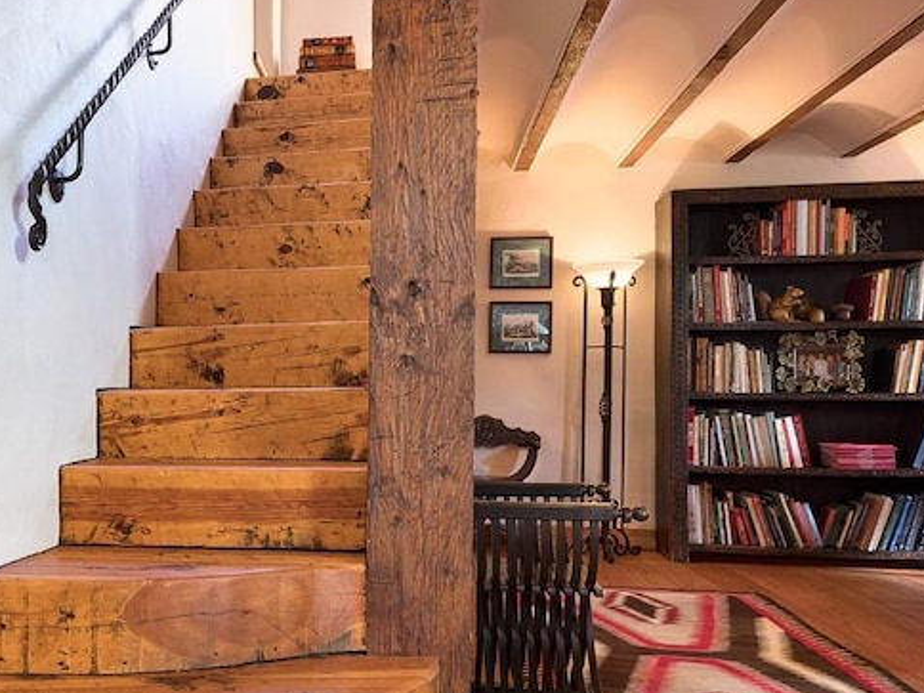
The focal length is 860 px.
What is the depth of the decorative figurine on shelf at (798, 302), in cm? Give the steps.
Edge pixels: (764, 310), (824, 310)
True span ≈ 32.1 cm
Span in pixels = 824 - 764 = 60 px
Depth = focal length · true span / span in pixels = 860 · 32.1 / 60 = 460.1 cm
